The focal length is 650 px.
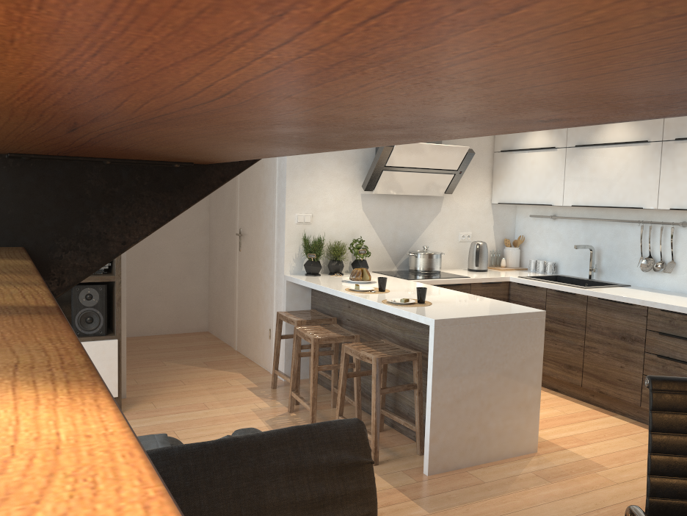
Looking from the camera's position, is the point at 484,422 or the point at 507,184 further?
the point at 507,184

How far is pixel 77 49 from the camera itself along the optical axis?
0.20 meters

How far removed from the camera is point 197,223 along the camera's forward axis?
22.3 feet

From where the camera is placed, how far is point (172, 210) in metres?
0.98

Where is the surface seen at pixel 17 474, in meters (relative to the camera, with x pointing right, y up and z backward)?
(-0.09, -0.06, -0.18)

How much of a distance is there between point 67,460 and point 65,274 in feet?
2.59

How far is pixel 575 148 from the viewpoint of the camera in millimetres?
5189

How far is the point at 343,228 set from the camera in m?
5.35

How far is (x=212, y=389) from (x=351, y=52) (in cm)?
492

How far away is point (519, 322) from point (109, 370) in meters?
2.60

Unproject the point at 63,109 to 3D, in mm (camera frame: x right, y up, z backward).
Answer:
(-154, 81, -357)

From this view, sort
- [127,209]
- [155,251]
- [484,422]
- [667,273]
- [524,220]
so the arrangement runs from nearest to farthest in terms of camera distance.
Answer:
[127,209] < [484,422] < [667,273] < [524,220] < [155,251]

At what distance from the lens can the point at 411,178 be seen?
540cm

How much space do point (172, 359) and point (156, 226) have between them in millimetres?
5037

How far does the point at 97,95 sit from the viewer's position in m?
0.30

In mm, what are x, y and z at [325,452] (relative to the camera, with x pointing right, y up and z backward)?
(-38, -407, -1365)

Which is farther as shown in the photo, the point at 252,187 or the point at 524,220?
the point at 524,220

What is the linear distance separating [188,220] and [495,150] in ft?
10.3

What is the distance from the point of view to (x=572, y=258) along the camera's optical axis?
5640 mm

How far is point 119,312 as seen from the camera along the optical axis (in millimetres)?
4241

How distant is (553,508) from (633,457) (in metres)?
0.96

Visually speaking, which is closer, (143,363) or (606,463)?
(606,463)

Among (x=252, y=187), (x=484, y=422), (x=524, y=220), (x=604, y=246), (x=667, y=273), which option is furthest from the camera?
(x=524, y=220)
